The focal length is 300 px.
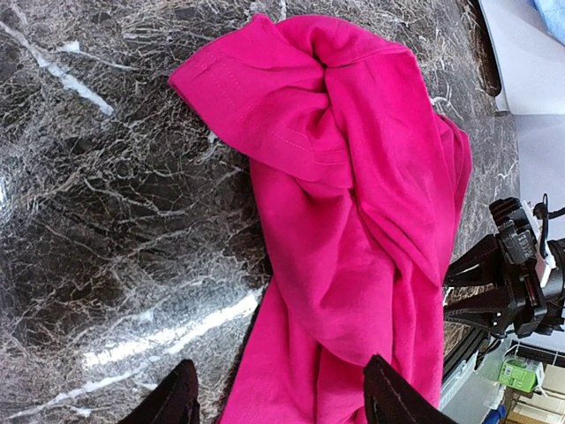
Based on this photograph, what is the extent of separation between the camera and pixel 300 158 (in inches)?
5.88

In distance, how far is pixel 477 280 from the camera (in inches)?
10.19

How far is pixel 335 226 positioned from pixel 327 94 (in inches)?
2.93

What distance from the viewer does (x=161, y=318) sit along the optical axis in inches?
5.61

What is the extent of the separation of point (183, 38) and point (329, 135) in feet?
0.32

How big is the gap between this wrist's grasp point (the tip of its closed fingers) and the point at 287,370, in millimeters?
98

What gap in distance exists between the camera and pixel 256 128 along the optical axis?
0.14 metres

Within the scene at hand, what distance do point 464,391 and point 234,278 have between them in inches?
21.43

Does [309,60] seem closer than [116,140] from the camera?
No

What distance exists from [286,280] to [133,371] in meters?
0.10

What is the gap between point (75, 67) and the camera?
111 millimetres

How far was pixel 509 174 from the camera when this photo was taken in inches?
18.12

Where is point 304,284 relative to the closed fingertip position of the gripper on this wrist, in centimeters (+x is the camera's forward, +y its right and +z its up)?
(5.0, 1.2, 2.0)

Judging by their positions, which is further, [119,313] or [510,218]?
[510,218]

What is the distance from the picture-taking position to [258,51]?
13.0 cm

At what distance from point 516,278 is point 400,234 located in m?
0.14

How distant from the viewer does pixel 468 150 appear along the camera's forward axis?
0.741ft

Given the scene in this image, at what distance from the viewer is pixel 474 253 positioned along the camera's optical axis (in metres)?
0.24

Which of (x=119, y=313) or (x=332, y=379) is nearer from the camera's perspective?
(x=119, y=313)

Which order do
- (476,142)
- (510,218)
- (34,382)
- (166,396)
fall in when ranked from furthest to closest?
(476,142) → (510,218) → (34,382) → (166,396)

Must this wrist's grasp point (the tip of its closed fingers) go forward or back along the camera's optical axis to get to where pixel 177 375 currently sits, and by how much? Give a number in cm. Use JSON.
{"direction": "back", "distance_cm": 1.9}

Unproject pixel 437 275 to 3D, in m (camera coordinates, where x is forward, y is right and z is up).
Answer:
(0.179, 0.108, -0.041)

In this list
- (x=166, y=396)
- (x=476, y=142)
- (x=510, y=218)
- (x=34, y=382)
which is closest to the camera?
(x=166, y=396)

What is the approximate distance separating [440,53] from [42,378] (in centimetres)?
45.3

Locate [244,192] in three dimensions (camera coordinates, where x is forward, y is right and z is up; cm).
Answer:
(16.4, -1.7, 1.1)

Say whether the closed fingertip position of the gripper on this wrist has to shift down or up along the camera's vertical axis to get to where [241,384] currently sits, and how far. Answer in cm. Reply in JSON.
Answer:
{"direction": "down", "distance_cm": 5.1}

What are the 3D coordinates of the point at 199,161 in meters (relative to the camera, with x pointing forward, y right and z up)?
(0.150, -0.038, 0.026)
